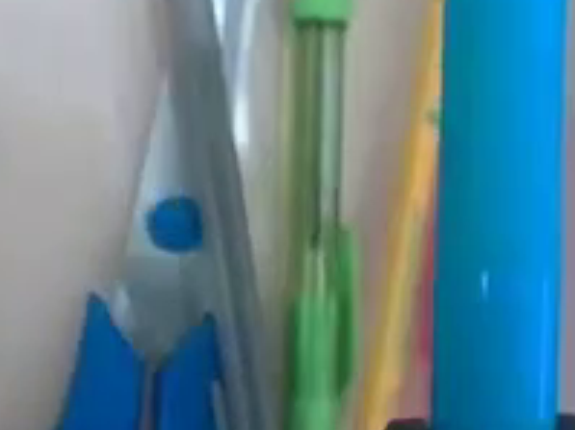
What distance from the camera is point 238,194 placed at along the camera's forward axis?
172 millimetres

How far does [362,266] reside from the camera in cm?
17.9

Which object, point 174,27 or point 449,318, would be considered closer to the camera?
point 449,318

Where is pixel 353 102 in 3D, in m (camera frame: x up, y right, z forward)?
(0.021, 0.013, 0.181)

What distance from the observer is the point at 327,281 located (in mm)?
174

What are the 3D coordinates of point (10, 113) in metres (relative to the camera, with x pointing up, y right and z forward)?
(0.017, -0.046, 0.166)

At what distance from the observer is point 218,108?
0.172m

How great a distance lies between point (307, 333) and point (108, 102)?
54 millimetres

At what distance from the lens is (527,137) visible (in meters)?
0.093

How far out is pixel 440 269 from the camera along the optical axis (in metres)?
0.097

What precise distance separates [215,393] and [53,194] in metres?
0.045

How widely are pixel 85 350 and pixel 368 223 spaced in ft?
0.187

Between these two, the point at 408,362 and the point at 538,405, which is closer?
the point at 538,405

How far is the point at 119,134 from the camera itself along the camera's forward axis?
0.171 meters

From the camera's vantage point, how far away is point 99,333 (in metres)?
0.165

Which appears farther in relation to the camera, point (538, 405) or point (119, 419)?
point (119, 419)

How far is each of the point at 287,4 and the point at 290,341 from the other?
62 millimetres
